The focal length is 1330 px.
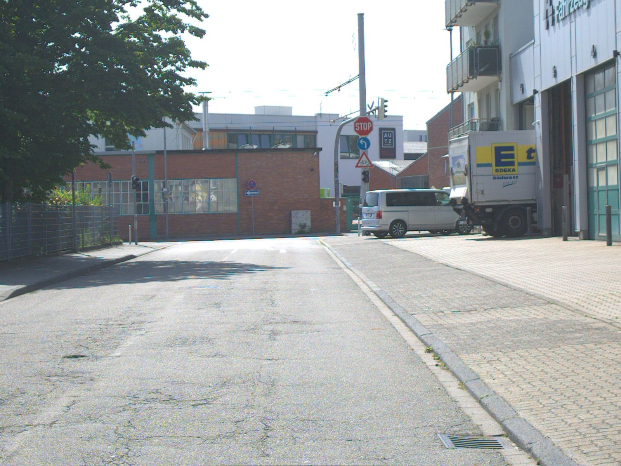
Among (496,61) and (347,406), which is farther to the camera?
(496,61)

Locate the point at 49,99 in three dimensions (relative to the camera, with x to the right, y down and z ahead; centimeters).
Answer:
(-684, -346, 3470)

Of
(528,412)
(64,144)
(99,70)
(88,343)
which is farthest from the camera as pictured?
(64,144)

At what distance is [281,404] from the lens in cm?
1054

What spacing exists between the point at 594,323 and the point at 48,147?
23.0 meters

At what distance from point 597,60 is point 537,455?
3010 cm

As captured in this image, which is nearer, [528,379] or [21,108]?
[528,379]

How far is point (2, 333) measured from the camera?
55.0ft

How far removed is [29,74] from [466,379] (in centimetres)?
2589

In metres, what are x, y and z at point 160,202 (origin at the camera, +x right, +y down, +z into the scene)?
(-8.78, -1.74, 77.47)

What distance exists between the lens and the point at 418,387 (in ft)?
37.3

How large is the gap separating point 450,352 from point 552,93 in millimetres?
31486

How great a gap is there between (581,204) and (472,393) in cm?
3436

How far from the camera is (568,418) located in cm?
930

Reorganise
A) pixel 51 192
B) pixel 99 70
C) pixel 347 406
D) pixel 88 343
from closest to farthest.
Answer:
pixel 347 406
pixel 88 343
pixel 99 70
pixel 51 192

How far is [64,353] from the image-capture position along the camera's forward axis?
46.5 ft

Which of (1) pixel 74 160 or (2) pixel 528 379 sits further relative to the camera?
(1) pixel 74 160

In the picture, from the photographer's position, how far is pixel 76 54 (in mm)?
38422

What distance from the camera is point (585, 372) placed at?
11.6 meters

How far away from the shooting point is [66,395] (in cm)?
1095

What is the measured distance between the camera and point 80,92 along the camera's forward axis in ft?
113

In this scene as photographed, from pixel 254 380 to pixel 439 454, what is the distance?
3.51m

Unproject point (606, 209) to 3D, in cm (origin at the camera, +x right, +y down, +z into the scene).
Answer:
(836, -67, 3761)
